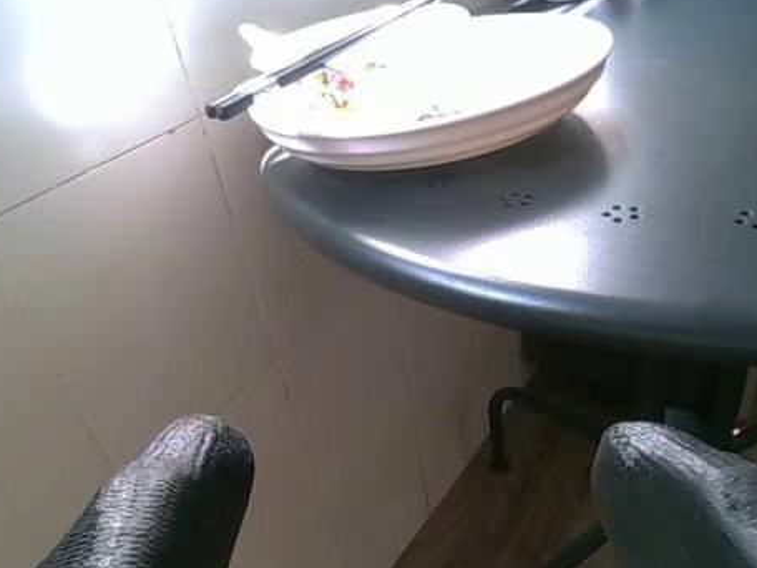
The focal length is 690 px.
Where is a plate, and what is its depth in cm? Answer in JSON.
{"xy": [498, 75], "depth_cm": 45.3}
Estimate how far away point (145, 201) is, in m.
0.512
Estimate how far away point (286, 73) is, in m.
0.338
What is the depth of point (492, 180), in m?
0.347
